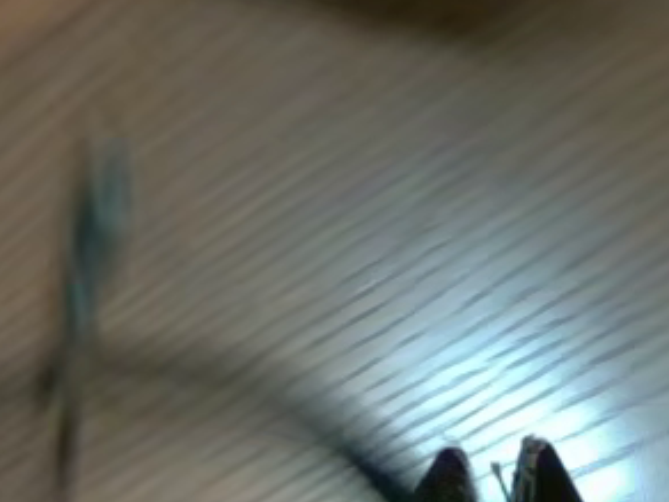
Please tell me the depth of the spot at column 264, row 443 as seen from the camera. about 20.1 centimetres
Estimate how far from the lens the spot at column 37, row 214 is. about 19.3 centimetres
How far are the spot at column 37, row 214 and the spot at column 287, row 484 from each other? about 9.2 centimetres
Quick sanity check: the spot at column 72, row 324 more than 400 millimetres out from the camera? no
